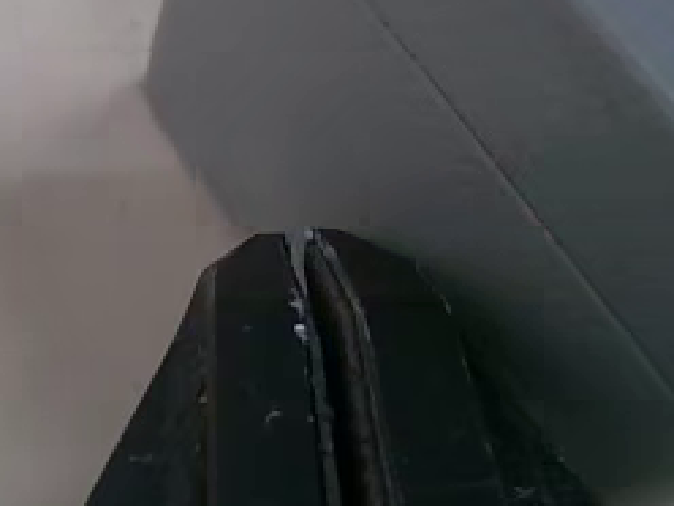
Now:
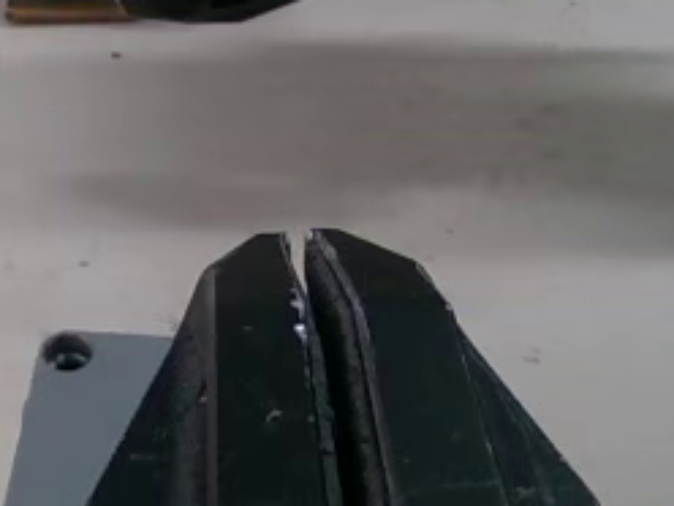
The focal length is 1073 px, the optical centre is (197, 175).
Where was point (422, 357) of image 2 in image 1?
on the gripper
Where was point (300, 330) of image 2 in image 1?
on the gripper
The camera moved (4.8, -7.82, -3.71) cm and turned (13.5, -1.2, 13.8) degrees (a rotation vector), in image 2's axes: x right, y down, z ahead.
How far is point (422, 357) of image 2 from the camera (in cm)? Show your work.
Match in image 1: it moves with the camera, so can't triangulate
Estimated depth ≈ 7.3 cm
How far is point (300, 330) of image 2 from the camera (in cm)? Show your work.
Match in image 1: it moves with the camera, so can't triangulate
Estimated depth ≈ 7.7 cm
